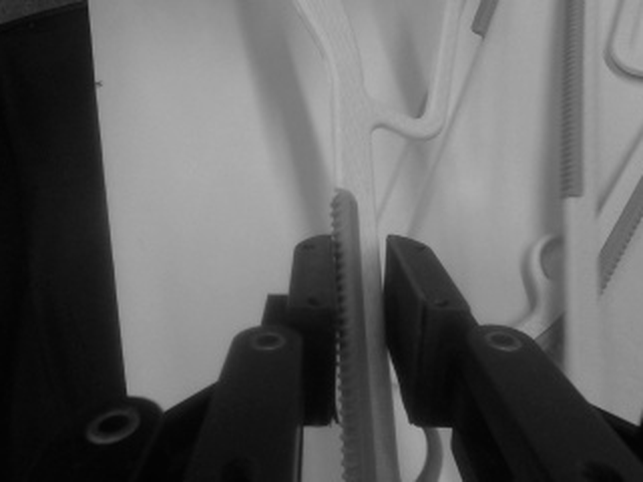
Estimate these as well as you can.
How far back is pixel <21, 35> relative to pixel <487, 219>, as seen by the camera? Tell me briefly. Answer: Roughly 18.5 cm farther from the camera.
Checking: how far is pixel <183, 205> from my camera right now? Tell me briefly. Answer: Roughly 17.1 cm.
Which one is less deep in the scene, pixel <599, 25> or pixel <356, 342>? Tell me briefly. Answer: Pixel <356, 342>.
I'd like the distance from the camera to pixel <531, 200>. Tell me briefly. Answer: It's roughly 15.2 cm from the lens.
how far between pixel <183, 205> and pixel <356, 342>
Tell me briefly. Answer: Approximately 10.7 cm.
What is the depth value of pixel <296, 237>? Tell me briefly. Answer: 16.0 cm.
